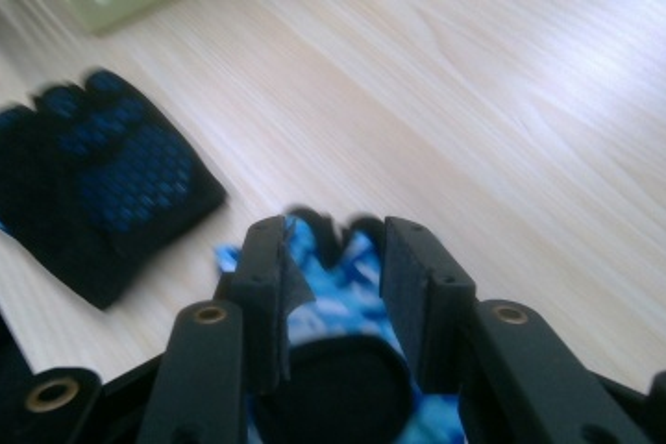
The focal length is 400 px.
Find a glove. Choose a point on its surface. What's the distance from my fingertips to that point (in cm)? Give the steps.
Where the fingertips would meet: pixel (328, 252), depth ~ 11.2 cm
Glove: pixel (80, 171), depth ~ 17.3 cm
Ahead = object depth - fingertip depth = 17.3 - 11.2 = 6.1 cm
Right of the fingertips ~ -10.2 cm
Down from the fingertips ~ -3.1 cm
Distance = sqrt(ahead**2 + right**2 + down**2) = sqrt(6.1**2 + (-10.2)**2 + (-3.1)**2) = 12.3 cm
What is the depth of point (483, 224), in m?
0.176
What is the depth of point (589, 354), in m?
0.153
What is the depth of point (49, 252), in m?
0.156
